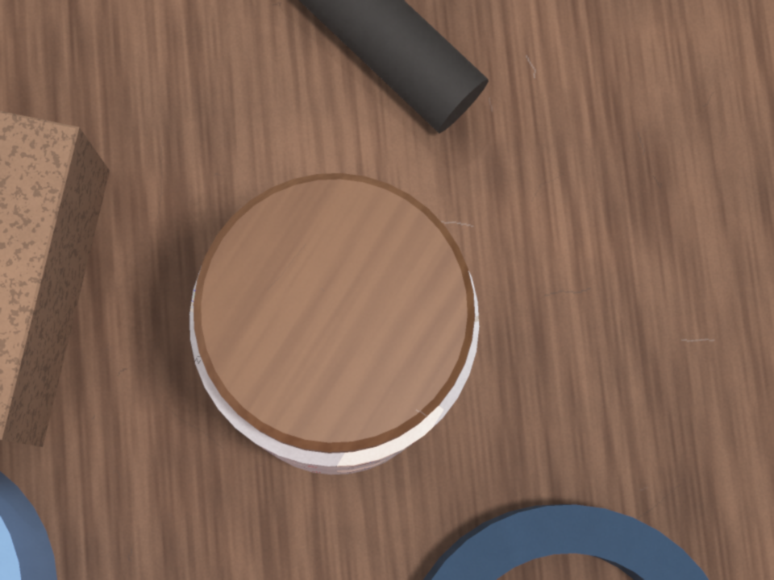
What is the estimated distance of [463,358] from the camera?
0.30m

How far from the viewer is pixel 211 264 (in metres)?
0.30

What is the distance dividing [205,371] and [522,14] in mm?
211

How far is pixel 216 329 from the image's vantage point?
0.979 feet

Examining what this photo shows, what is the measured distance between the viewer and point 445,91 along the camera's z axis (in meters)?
0.43

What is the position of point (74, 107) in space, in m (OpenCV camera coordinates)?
(-0.108, -0.063, 0.453)

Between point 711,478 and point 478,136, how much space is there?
142 millimetres

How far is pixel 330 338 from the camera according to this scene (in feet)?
0.98

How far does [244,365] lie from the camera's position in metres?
0.30

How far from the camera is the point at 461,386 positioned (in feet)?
1.04

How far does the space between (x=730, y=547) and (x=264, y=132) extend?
212 millimetres

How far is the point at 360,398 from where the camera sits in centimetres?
29.7

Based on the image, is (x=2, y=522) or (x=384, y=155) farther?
(x=384, y=155)

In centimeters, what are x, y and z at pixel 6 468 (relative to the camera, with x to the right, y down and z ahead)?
(-12.6, 5.9, 43.3)

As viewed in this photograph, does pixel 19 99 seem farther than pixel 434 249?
Yes

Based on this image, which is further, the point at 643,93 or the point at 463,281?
the point at 643,93

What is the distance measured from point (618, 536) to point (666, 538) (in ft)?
0.05

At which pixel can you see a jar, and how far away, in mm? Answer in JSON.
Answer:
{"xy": [334, 321], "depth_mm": 300}
